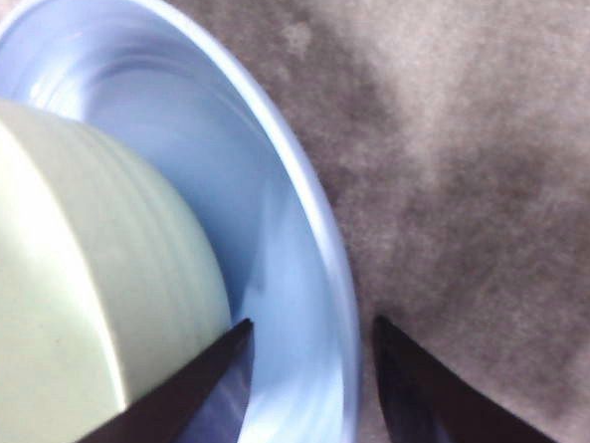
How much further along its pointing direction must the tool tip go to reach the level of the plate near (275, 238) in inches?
Approximately 0.5 inches.
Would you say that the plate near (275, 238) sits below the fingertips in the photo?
No.
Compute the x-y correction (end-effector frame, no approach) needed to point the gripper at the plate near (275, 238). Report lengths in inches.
0.5 inches left and 0.9 inches up should do it.
